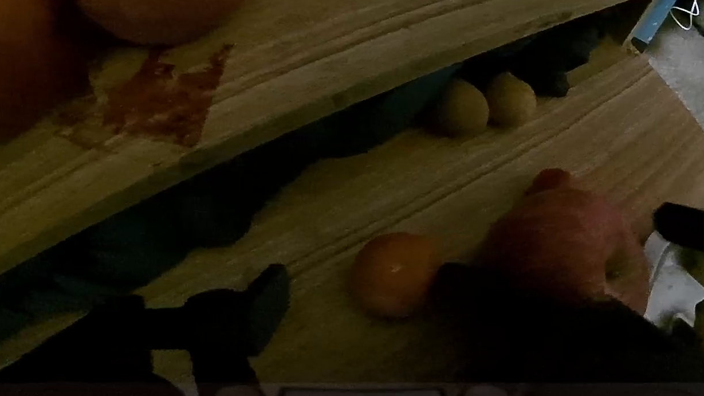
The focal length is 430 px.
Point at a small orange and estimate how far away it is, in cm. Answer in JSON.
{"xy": [393, 274], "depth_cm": 14.7}
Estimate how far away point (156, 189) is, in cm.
12.1
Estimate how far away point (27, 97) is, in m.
0.102
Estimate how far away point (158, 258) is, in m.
0.152
